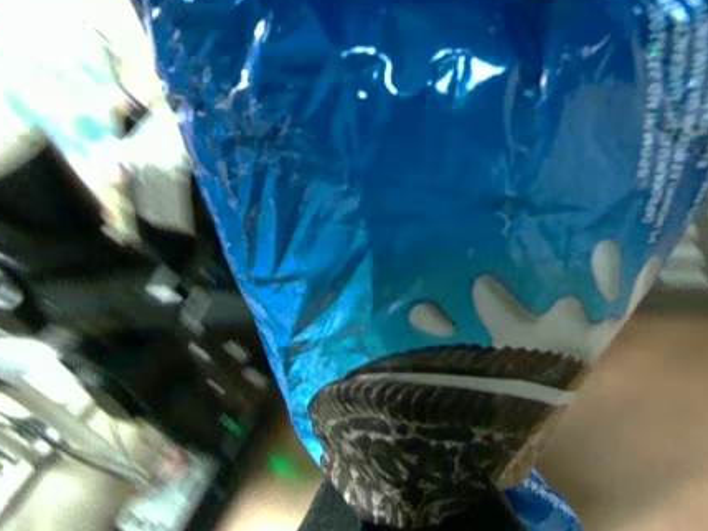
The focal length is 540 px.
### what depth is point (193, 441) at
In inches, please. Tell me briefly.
Maybe 17.1 inches.

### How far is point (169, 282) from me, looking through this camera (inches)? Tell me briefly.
Depth: 11.0 inches.

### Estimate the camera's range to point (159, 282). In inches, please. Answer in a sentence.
That's 11.2 inches.

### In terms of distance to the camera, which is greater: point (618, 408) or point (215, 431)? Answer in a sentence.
The more distant is point (215, 431).

